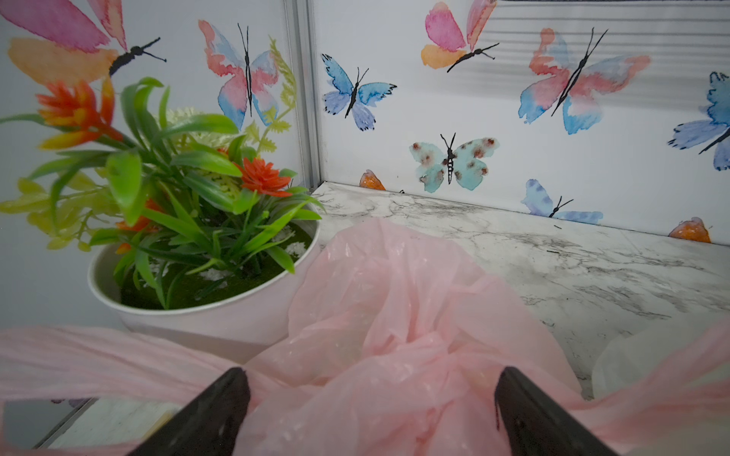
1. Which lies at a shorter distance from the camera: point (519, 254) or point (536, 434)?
Point (536, 434).
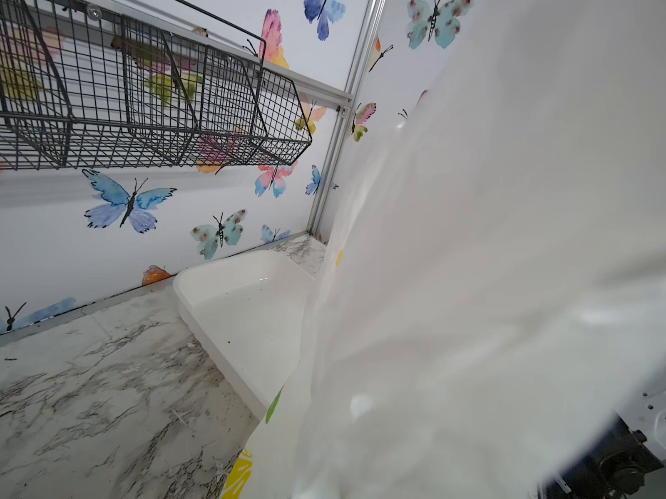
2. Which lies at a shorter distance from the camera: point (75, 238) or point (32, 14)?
Point (32, 14).
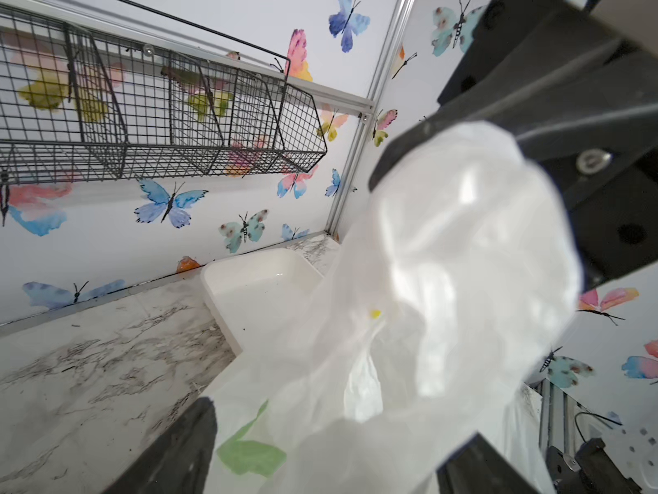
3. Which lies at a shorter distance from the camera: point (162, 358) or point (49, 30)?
Point (49, 30).
